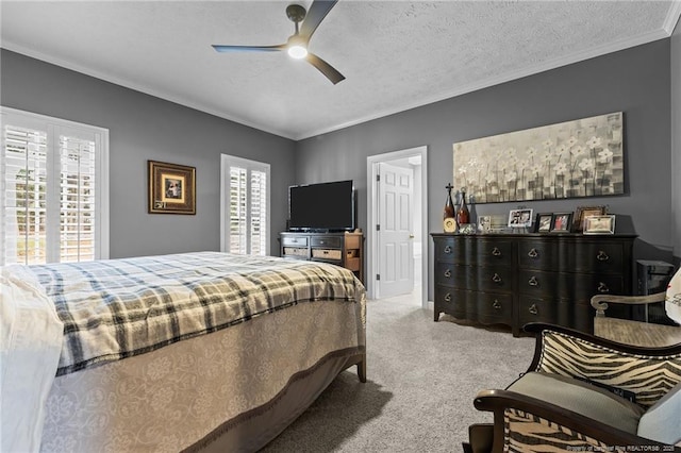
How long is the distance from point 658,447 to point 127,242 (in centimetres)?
436

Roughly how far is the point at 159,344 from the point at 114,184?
3.28 metres

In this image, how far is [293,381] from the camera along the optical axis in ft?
5.33

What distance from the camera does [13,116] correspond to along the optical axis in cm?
298

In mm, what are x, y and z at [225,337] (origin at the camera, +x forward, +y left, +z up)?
(1312, 472, -454)

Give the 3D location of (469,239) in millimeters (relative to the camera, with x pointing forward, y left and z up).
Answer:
(3389, -1365, -140)

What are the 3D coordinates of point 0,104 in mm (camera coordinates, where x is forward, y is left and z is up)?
(2928, 3102, 1112)

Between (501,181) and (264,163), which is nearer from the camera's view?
(501,181)

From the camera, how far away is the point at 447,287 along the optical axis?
3.57 meters

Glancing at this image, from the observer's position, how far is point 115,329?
1.03m

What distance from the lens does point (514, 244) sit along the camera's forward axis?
10.3 ft

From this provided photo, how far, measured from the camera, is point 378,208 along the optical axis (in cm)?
486

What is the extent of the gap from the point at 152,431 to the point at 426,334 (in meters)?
2.63

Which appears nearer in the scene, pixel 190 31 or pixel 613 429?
pixel 613 429

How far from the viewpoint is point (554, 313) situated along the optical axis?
2.90 meters

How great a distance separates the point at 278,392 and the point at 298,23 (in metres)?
2.61

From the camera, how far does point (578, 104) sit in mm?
3158

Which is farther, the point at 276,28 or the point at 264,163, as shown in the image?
the point at 264,163

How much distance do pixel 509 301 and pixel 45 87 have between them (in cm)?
504

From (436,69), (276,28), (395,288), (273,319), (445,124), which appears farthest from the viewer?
(395,288)

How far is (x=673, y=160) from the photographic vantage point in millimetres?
2701

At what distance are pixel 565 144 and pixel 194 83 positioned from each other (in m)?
4.06

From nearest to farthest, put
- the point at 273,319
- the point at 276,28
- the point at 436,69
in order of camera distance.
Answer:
the point at 273,319, the point at 276,28, the point at 436,69
